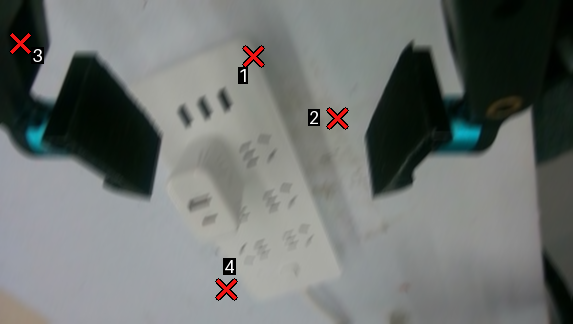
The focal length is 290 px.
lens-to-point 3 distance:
6.2 cm.
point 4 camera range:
30.6 cm.
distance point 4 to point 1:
24.1 cm.
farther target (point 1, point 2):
Point 2.
